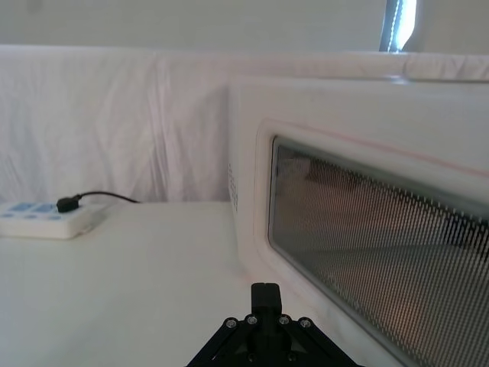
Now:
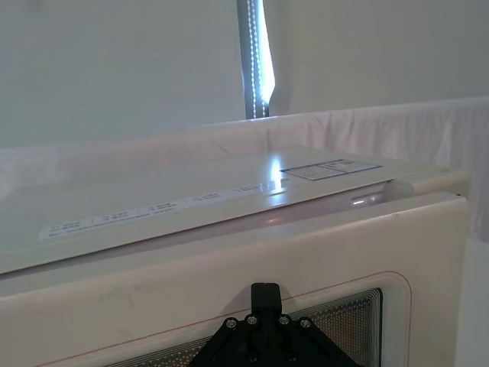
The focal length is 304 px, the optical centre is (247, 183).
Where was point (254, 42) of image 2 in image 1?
out of view
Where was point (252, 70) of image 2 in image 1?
[395, 14]
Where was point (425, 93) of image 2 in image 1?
out of view
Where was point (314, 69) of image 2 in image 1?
[457, 18]
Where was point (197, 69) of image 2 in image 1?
[345, 10]
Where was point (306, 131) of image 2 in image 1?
[439, 69]
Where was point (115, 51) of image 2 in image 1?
out of view
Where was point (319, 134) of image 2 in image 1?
[451, 74]
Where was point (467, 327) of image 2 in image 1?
out of view
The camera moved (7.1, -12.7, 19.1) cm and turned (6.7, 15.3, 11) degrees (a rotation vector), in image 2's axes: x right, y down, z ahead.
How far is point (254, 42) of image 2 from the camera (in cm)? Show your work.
In image 1: out of view, so can't triangulate
Estimated depth ≈ 75.1 cm
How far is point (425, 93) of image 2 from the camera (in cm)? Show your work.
In image 1: out of view, so can't triangulate
Estimated depth ≈ 93.1 cm
